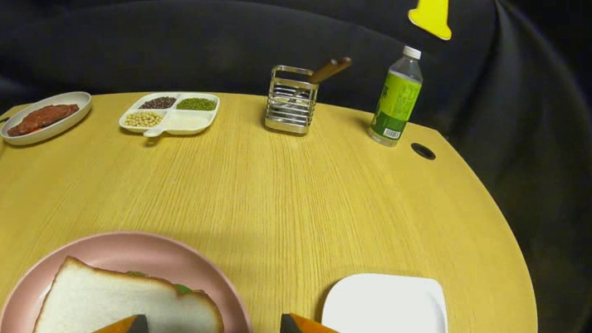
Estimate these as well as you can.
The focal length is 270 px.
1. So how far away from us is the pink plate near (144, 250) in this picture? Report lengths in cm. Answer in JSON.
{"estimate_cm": 20}
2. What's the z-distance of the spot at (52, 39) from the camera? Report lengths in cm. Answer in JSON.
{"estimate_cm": 40}
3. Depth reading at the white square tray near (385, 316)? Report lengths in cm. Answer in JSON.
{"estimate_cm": 20}
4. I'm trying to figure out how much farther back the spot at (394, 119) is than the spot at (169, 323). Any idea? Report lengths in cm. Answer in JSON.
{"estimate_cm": 33}
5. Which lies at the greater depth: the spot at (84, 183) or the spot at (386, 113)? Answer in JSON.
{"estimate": "spot at (386, 113)"}
